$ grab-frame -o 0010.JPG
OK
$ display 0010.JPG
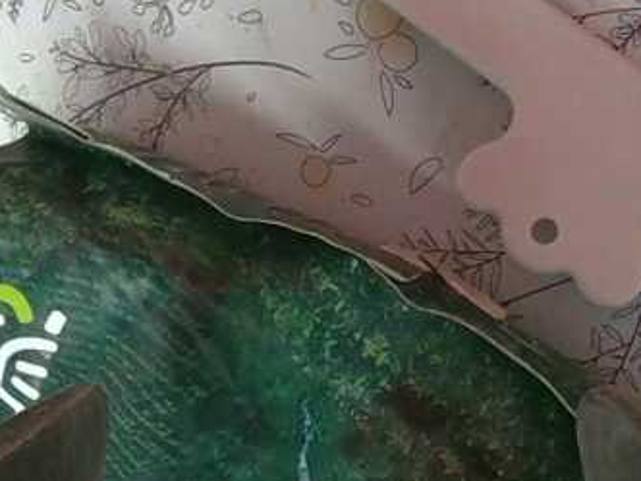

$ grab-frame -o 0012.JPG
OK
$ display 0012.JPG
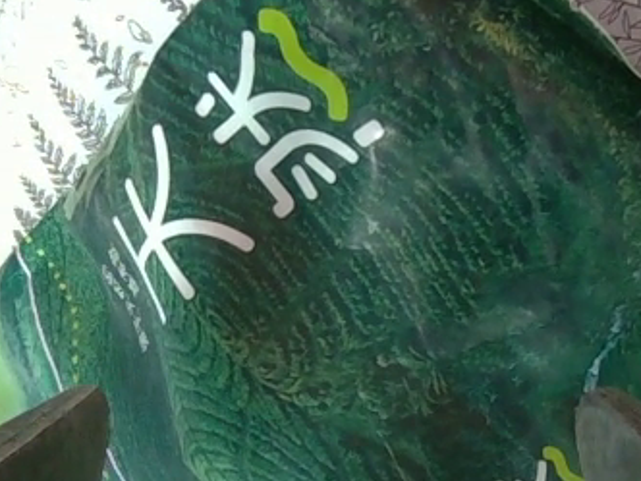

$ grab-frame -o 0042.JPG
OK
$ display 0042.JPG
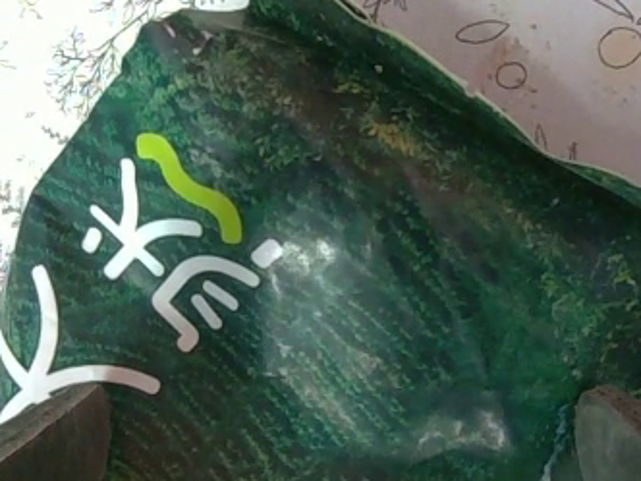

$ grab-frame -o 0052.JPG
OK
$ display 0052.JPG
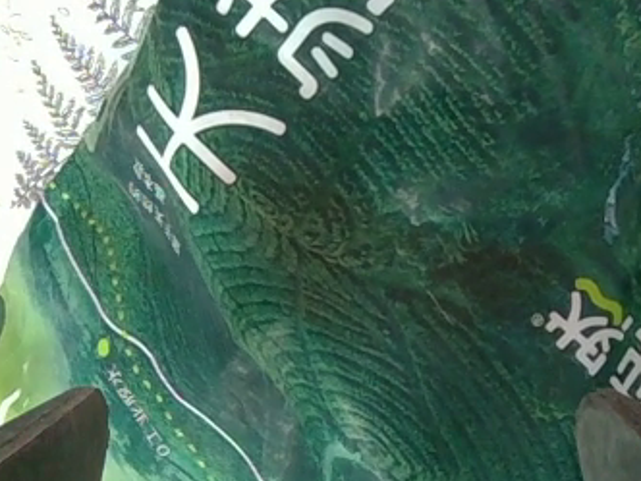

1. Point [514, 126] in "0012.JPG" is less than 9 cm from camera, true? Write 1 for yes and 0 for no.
0
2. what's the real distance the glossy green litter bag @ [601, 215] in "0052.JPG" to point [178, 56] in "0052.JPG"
My estimate is 10.0 cm.
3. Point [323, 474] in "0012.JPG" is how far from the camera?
Around 16.4 cm.
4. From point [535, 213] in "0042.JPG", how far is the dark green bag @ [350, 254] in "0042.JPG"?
Close to 3.2 cm.
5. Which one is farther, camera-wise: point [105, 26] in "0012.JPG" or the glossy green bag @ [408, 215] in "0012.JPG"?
Farther: point [105, 26] in "0012.JPG"
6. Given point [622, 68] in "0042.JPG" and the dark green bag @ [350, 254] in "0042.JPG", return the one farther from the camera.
Point [622, 68] in "0042.JPG" is deeper.
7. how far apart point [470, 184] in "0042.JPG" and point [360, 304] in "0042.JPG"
Close to 2.7 cm.
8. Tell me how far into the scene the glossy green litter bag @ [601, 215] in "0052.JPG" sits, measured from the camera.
About 18.2 cm from the camera.
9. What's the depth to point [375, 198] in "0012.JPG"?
Close to 16.5 cm.
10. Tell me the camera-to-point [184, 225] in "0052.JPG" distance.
Maybe 19.0 cm.
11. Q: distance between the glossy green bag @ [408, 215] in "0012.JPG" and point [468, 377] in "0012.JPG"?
It comes to 3.5 cm.
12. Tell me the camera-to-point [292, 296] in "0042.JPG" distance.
It's 14.5 cm away.
